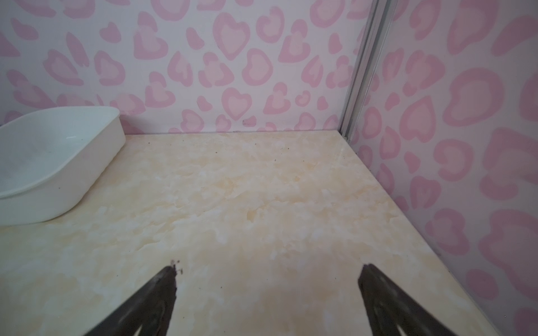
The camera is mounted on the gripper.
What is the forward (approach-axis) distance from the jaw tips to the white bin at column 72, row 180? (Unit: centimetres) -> 17.3 cm.
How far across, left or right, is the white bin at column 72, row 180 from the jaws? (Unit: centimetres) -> Left 27.3 cm.
